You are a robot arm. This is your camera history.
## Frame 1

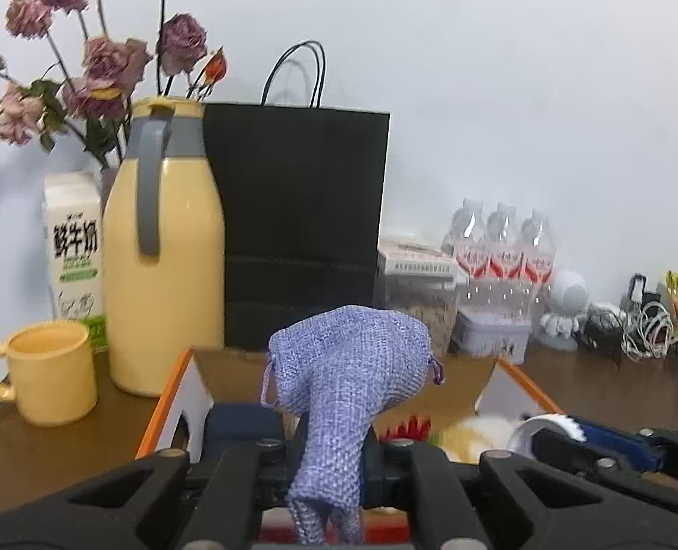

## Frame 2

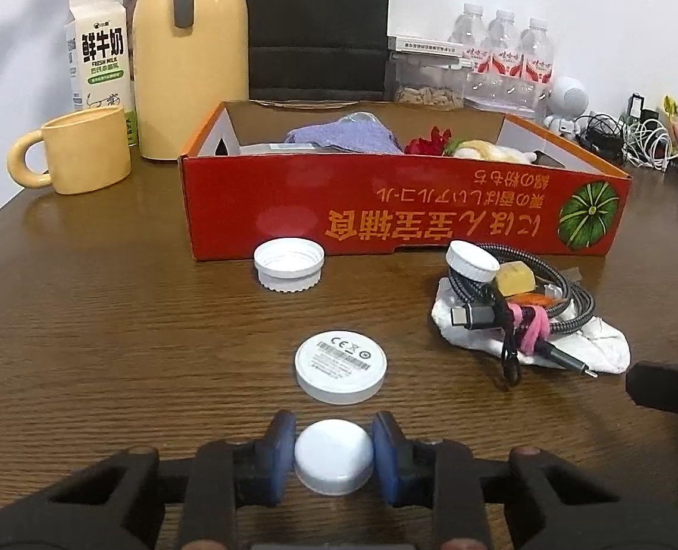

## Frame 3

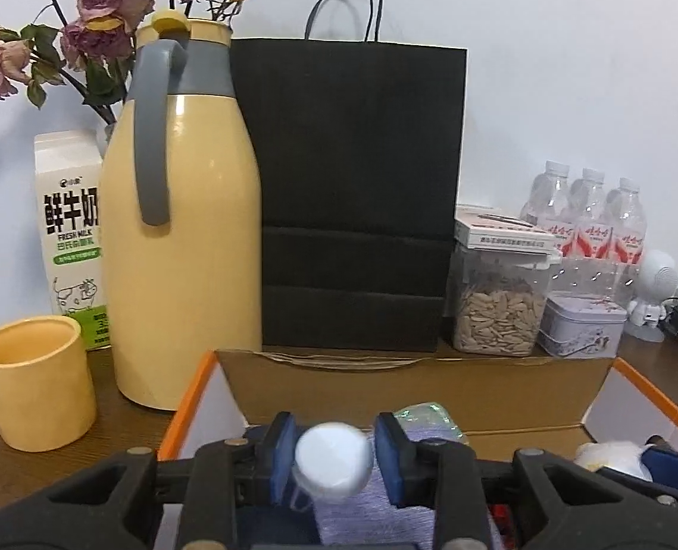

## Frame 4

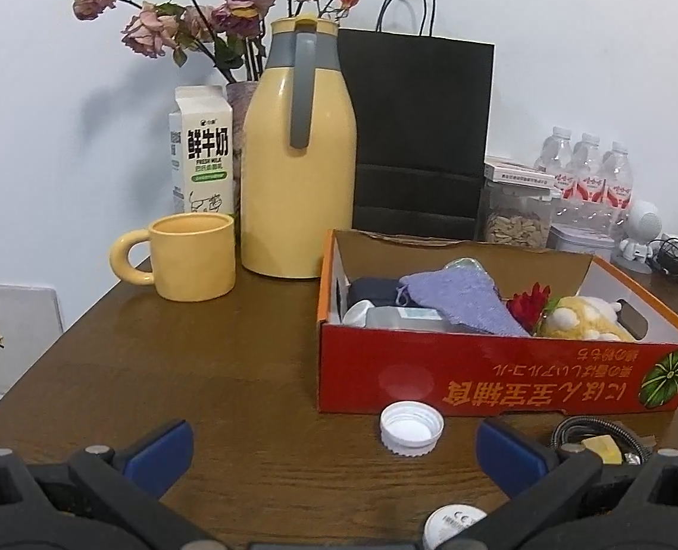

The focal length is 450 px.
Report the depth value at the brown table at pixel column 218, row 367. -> about 13.7 inches
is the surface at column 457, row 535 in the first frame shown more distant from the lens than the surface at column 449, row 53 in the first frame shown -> no
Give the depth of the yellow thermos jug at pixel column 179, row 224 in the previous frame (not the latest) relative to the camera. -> about 11.7 inches
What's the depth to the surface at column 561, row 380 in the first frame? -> about 22.6 inches
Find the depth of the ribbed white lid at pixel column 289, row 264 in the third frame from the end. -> about 9.9 inches
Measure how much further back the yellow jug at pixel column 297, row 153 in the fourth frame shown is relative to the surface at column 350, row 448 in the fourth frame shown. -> about 8.0 inches
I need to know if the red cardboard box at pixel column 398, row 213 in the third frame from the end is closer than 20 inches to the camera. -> yes
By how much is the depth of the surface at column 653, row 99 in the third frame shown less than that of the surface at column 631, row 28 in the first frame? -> 4.6 inches
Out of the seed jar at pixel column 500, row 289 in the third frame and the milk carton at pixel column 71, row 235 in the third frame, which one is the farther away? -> the seed jar
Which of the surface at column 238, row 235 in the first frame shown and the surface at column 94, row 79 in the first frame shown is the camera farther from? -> the surface at column 238, row 235 in the first frame shown
